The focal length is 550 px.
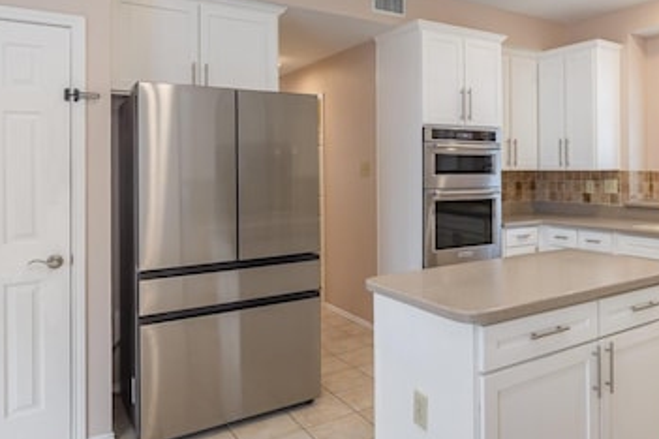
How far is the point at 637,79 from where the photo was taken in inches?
165

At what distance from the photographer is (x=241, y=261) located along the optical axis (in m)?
3.11

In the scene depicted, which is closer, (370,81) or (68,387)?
(68,387)

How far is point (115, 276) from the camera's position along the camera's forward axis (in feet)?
11.6

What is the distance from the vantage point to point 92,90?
290 cm

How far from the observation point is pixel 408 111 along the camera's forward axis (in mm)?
3945

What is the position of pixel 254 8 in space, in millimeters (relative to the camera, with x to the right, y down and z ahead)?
(-453, -1331, 3483)

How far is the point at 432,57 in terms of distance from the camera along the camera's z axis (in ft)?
12.5

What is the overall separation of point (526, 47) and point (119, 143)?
3.34m

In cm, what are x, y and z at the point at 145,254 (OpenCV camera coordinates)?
(-86, 15, 293)

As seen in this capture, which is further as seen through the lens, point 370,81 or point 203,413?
point 370,81

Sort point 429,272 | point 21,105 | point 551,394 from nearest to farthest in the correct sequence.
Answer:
1. point 551,394
2. point 429,272
3. point 21,105

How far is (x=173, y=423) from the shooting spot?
3.05 m

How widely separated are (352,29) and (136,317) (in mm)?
2450

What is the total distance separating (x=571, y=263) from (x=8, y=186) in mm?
2587

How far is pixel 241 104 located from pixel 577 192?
10.6ft

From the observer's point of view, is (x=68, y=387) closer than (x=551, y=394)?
No

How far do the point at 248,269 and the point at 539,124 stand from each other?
9.73 ft

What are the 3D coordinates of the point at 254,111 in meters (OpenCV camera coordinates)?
(-0.38, -0.59, 3.06)

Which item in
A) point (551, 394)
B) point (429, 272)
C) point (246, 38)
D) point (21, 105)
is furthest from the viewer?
point (246, 38)

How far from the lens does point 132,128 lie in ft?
9.79

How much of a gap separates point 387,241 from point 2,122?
2.52 meters

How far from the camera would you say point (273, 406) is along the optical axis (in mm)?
3268
